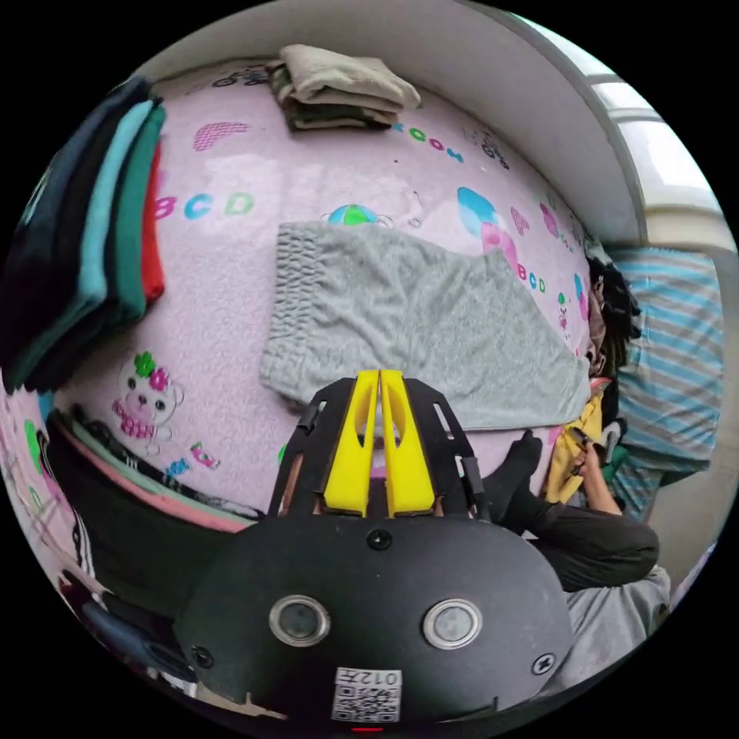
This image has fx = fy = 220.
Seen from the camera, the point at [412, 189] lies at a depth of 0.322 m.
Of the two, the point at [449, 499] and the point at [535, 381], the one nearest the camera is the point at [449, 499].
In terms of distance to the camera, between the point at [443, 268] and the point at [198, 255] the larger belongs to the point at [443, 268].
The range from the camera to the point at [310, 534] is 0.047 m.
The camera sees the point at [202, 488] at a depth of 0.233 m.
A string stretched from the point at [449, 499] to the point at [443, 268] would measure 0.361 m.
